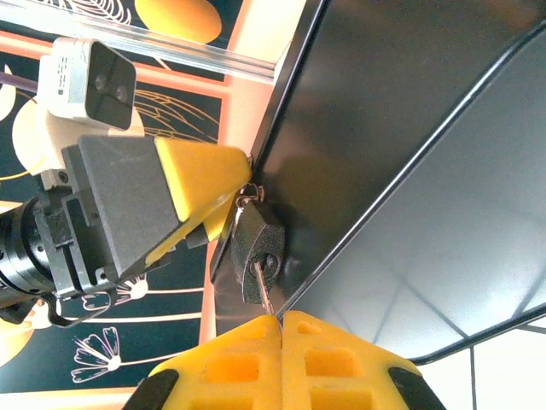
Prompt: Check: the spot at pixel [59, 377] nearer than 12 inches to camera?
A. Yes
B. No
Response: B. No

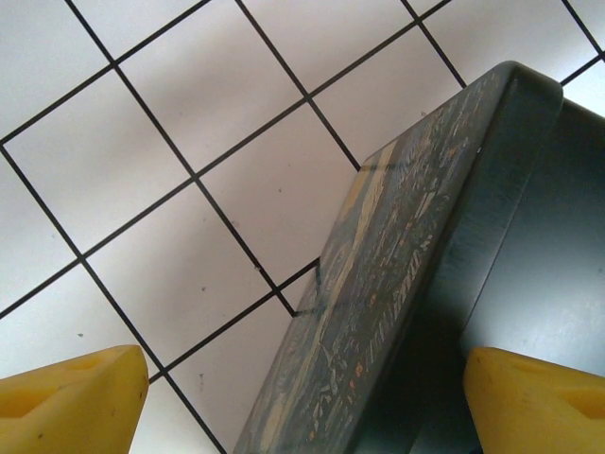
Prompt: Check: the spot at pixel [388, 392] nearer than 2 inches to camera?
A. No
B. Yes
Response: A. No

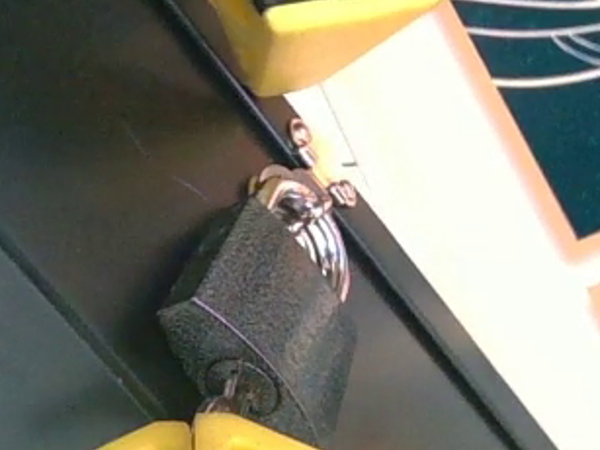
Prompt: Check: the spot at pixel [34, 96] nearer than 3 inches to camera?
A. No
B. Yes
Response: A. No

